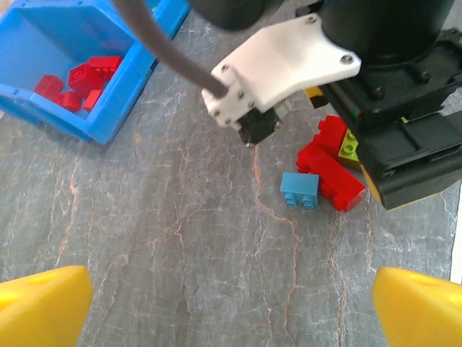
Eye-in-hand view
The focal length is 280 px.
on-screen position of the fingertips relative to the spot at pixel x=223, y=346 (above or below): above
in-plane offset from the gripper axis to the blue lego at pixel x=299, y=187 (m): right: 0.060; down: 0.048
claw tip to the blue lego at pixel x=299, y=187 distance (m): 0.171
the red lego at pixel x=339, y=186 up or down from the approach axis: down
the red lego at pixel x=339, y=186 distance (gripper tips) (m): 0.175
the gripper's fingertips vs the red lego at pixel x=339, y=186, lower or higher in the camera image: lower
